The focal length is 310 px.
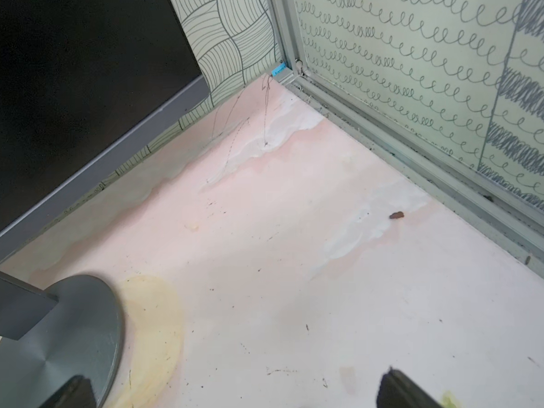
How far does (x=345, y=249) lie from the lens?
31.6 centimetres

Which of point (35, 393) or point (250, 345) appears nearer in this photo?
point (250, 345)

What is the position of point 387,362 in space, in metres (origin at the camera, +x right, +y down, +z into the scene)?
(0.089, 0.117, 0.253)

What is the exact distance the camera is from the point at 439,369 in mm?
243

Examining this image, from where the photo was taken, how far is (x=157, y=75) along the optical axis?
21.0cm

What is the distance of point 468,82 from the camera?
31.4 centimetres

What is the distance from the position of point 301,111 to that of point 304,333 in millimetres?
282

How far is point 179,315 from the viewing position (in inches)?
12.68

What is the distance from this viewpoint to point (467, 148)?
36.7cm

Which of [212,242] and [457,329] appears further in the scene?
[212,242]

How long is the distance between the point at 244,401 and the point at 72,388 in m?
0.219

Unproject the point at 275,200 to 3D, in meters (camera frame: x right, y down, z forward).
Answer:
(0.002, -0.004, 0.373)

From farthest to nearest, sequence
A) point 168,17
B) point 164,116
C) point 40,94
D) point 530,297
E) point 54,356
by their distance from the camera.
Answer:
point 54,356 → point 530,297 → point 164,116 → point 168,17 → point 40,94

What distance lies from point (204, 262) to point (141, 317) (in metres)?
0.093

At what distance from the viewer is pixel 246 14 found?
49.2cm

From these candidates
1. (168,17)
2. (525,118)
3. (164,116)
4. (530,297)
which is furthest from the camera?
(525,118)

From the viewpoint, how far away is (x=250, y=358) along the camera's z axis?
0.917 feet

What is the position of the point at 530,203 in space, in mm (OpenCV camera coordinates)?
(250, 0, 339)

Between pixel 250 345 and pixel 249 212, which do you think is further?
pixel 249 212

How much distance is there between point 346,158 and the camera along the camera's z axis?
14.87 inches

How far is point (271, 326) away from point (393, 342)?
0.338ft

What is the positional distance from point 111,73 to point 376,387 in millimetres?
285

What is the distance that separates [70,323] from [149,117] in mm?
276
